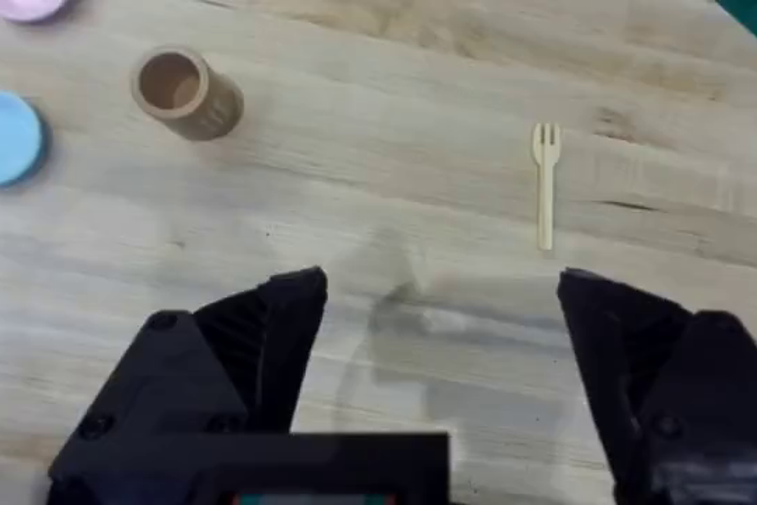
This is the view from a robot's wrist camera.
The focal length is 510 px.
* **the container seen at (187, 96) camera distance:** 41.6 cm
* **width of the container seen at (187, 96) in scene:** 5.6 cm
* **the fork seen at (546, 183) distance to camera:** 44.9 cm
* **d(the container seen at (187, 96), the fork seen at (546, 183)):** 30.7 cm
